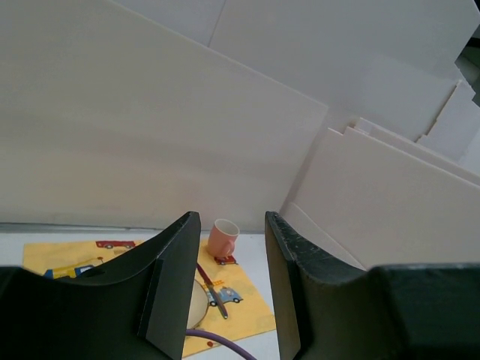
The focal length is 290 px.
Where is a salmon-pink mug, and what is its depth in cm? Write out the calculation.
Pixel: (223, 234)
Opposite edges: (217, 256), (228, 221)
Span in pixels = sqrt((228 - 217)^2 + (256 - 221)^2) = 37 px
Physical span: about 11.6 cm
Distance from the camera = focal length * physical span / span in pixels = 290 * 11.6 / 37 = 90.9 cm
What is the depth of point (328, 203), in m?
1.07
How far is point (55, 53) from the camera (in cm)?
59.1
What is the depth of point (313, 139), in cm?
112.1
